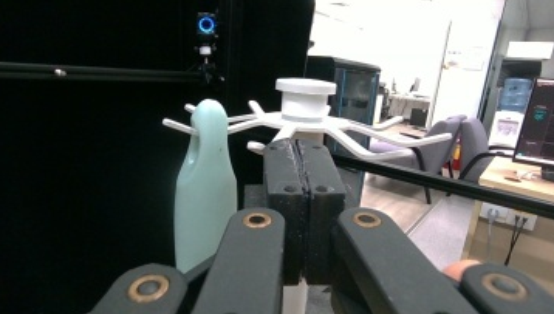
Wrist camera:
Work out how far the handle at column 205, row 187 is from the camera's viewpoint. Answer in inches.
Around 5.4 in
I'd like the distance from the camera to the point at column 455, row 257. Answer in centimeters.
Around 218.3 cm
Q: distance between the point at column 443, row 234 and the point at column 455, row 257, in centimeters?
Around 34.1 cm
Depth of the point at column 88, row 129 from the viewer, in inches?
Around 42.6 in
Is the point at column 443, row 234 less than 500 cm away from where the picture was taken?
Yes
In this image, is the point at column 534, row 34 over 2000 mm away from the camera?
Yes
